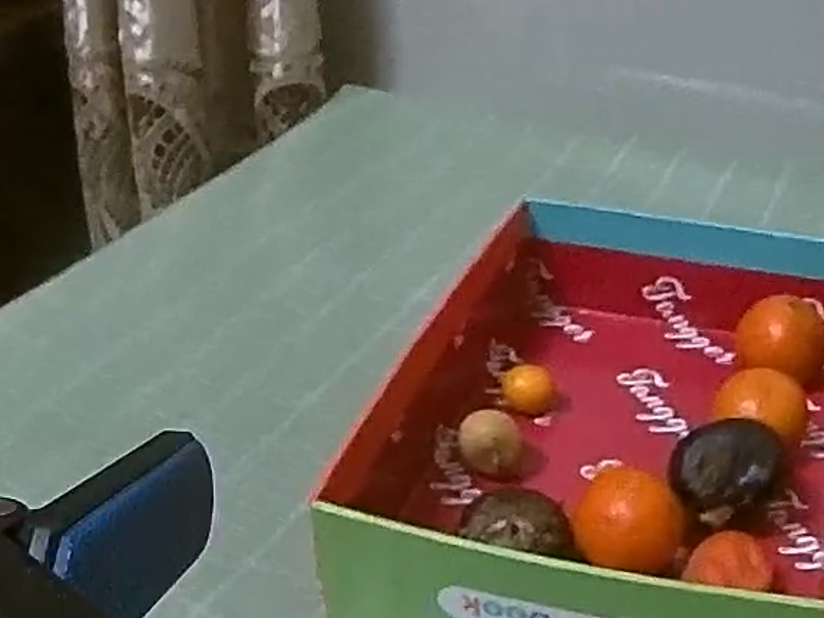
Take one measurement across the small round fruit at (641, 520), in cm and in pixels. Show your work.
Physical size ≈ 3.8 cm
Opposite edges: (576, 509), (684, 528)
Size in the image = sqrt((684 - 576)^2 + (528 - 509)^2) = 110 px
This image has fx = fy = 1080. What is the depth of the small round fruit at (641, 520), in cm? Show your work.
Depth = focal length * physical size / size in the image = 1080 * 3.8 / 110 = 37.3 cm
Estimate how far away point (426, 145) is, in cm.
74.3
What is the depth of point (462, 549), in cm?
30.6
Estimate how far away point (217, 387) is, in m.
0.468
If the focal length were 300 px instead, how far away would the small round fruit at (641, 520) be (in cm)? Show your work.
Depth = focal length * physical size / size in the image = 300 * 3.8 / 110 = 10.4 cm
